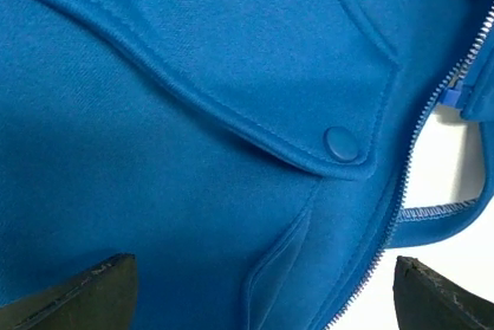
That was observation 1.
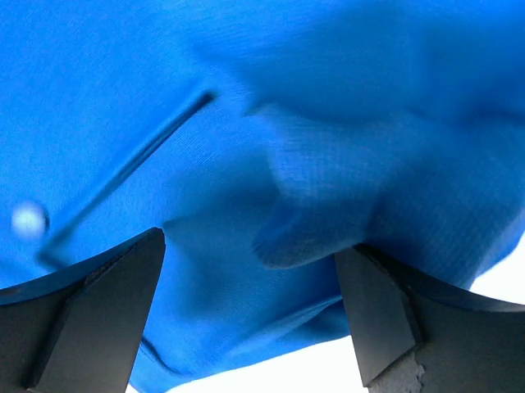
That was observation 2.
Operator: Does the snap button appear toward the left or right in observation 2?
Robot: left
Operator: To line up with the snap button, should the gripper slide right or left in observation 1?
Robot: right
